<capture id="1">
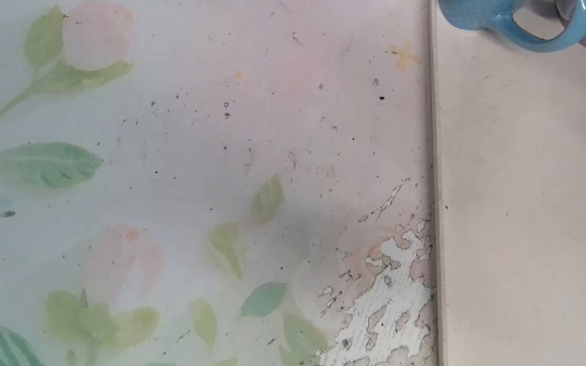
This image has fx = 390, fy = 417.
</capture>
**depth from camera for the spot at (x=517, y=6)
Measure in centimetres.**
23.4 centimetres, roughly.

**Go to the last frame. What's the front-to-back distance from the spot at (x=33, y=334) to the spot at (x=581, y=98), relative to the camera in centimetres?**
It's 4.1 centimetres farther away.

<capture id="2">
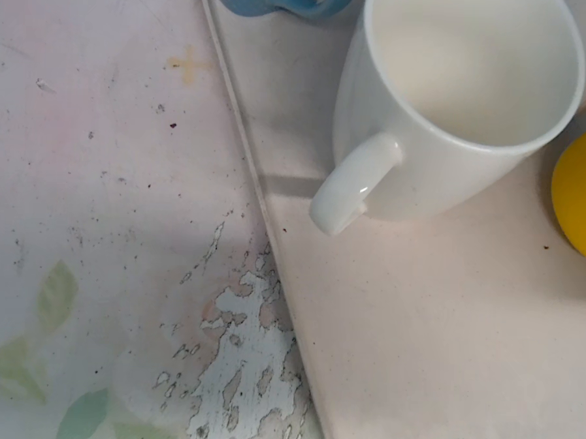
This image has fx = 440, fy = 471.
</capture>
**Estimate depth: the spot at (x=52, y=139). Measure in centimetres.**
About 23.5 centimetres from the camera.

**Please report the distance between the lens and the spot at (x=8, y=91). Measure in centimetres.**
Estimated at 24.0 centimetres.

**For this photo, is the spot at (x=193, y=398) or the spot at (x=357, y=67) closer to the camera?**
Going with the spot at (x=357, y=67).

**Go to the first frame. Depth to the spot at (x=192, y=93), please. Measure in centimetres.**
I'd say 25.4 centimetres.

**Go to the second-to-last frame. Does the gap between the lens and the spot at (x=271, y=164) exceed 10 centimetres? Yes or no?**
Yes

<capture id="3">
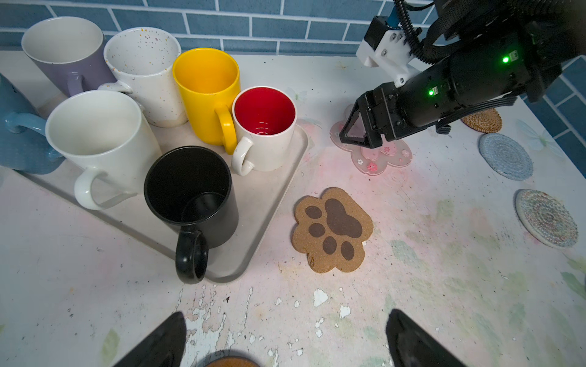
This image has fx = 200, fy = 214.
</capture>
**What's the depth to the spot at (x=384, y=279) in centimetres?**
Roughly 29.0 centimetres from the viewpoint.

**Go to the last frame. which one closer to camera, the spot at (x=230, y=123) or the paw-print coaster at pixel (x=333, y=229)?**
The spot at (x=230, y=123) is closer.

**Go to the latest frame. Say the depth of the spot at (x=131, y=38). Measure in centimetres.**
Somewhere near 27.8 centimetres.

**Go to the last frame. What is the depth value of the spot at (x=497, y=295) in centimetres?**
I'd say 30.3 centimetres.

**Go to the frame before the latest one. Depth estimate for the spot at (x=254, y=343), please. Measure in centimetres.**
Somewhere near 21.3 centimetres.

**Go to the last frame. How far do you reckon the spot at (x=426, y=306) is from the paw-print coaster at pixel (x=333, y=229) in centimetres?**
It comes to 15.9 centimetres.

